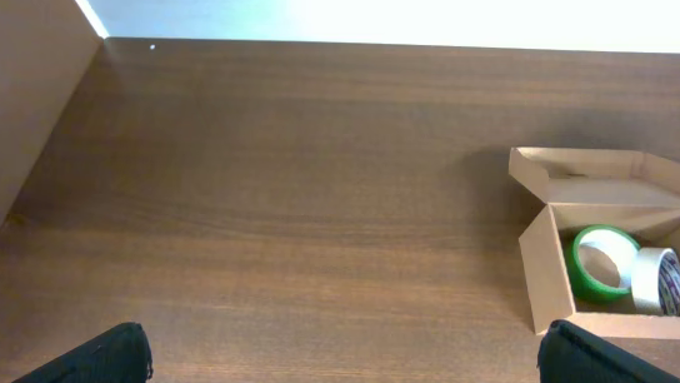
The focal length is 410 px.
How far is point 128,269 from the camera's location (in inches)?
22.14

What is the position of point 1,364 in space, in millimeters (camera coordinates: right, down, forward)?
(-416, 213, 504)

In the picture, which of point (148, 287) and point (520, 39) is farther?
point (520, 39)

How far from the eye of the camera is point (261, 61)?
770 mm

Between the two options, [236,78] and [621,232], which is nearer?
[621,232]

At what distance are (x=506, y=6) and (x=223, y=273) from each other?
638 millimetres

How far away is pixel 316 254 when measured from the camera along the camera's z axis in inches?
22.13

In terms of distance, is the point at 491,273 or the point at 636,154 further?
the point at 636,154

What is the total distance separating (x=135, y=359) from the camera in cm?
9.0

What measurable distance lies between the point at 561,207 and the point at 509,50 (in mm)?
400

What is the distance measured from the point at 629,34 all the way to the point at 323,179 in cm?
61.8

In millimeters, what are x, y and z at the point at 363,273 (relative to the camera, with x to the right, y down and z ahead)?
(31, 110, 545)

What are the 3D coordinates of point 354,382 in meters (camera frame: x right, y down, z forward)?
(0.017, 0.226, 0.476)

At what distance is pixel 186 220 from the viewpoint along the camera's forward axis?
0.60 metres

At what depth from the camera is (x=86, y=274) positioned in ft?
1.84

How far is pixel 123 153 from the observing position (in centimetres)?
67.0

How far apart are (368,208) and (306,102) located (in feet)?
0.77

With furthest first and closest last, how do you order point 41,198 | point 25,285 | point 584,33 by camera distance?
point 584,33, point 41,198, point 25,285

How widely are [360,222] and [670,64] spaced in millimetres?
659

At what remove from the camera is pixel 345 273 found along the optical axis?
21.50 inches

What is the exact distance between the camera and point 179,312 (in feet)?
1.73

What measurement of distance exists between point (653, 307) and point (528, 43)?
515 millimetres

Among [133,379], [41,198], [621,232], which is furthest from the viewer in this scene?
[41,198]
